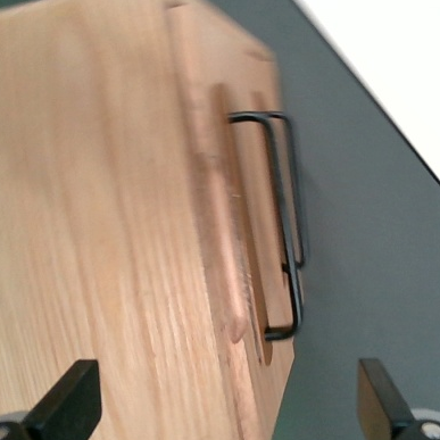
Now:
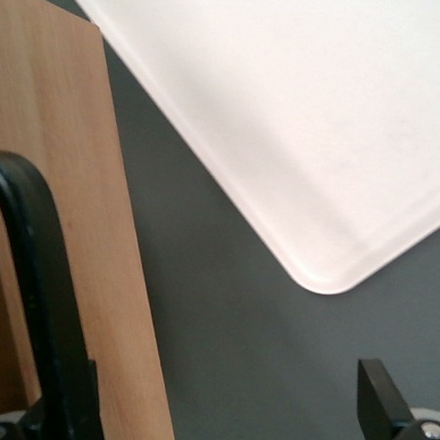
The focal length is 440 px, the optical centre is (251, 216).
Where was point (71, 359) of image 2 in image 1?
on the gripper
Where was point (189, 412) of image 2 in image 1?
[351, 288]
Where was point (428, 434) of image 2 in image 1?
on the gripper
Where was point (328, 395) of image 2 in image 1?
out of view
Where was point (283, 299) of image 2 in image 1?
[429, 202]
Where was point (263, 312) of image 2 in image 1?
[413, 212]
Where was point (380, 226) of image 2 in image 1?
out of view
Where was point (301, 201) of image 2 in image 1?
out of view
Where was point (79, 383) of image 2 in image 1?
on the gripper
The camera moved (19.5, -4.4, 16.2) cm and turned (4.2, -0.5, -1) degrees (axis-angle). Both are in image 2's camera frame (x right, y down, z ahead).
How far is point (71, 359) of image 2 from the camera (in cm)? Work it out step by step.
Same point in image 1: it moves with the camera, so can't triangulate
Depth by eye ≈ 11.2 cm
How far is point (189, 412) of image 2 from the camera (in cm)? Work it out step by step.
Same point in image 1: (351, 288)
Lens distortion: small
With the camera's turn undone = (351, 288) rotated by (-4.2, 0.5, 1) degrees = (355, 324)
Parallax in x = 355 - 189 = 166 px
Pixels from centre = 355 - 251 = 104 px
Depth = (focal length · move right - pixels from centre · move ahead) / parallax = (440 · 19.5 - 104 · 16.2) / 166 = (8580 - 1684.8) / 166 = 6895.2 / 166 = 41.5 cm
